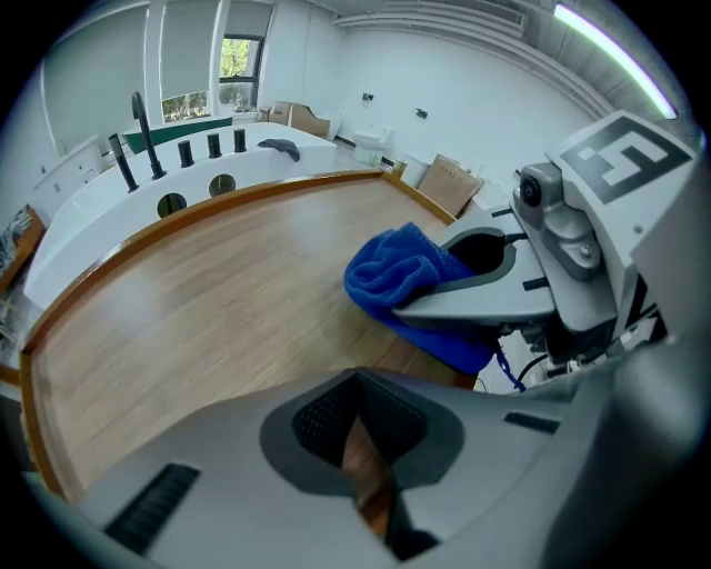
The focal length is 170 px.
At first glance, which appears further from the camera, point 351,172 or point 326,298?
point 351,172

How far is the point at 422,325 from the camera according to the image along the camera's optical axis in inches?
4.17

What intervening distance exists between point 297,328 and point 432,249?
10.7 centimetres

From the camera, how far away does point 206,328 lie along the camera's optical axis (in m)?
0.093

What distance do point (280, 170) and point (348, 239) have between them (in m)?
0.701

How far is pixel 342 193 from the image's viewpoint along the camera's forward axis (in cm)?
22.7

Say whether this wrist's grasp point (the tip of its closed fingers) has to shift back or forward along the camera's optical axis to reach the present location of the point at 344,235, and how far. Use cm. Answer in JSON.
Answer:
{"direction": "forward", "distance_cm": 7.1}

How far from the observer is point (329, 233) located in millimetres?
174

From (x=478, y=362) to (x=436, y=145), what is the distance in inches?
126.99

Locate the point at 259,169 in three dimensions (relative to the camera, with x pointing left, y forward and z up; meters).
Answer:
(0.383, 0.541, 0.464)

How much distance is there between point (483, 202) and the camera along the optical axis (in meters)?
1.698

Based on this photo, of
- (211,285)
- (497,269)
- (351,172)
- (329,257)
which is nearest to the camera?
(497,269)

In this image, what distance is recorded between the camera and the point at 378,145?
222.0 cm

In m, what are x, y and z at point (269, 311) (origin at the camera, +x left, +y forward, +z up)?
(0.063, 0.115, -0.019)

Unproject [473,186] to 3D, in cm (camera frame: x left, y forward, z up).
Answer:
(-135.6, 152.9, 113.9)

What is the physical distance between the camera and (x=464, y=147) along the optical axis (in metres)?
1.826

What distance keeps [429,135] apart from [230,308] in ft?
10.926

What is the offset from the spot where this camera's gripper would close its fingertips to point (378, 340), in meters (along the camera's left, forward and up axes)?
(-0.010, 0.019, 0.010)

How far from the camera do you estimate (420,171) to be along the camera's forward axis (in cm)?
183.7

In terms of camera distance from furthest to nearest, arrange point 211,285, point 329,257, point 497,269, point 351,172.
point 351,172 → point 329,257 → point 211,285 → point 497,269

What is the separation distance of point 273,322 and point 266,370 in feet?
0.109

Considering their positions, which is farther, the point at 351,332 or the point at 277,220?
the point at 277,220

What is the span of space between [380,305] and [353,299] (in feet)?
0.063

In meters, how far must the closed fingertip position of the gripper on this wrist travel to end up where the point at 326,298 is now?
0.058

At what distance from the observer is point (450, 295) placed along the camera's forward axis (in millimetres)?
91

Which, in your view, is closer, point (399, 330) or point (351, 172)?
point (399, 330)

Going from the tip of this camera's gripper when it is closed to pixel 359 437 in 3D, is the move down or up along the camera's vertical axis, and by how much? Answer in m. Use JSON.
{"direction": "down", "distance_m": 0.065}
